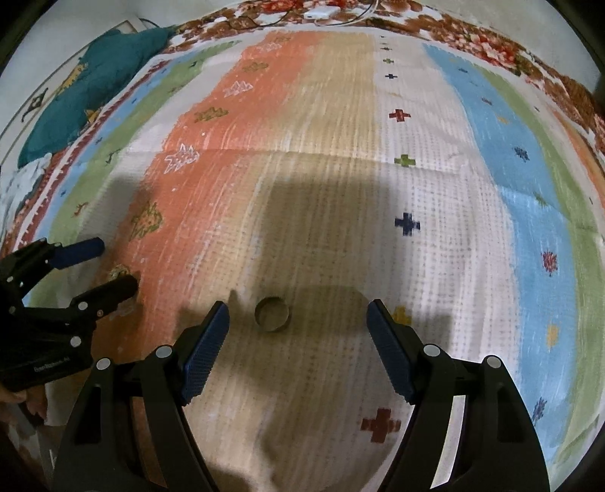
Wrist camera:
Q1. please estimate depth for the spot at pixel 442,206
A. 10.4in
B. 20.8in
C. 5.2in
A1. C

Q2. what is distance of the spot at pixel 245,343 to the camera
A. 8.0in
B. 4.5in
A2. B

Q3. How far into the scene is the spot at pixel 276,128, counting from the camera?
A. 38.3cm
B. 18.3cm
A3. B

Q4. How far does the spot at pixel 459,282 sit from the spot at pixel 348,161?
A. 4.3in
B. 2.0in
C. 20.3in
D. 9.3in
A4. A

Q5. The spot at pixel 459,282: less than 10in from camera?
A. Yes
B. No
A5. A

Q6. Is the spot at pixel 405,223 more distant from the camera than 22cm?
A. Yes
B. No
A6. B

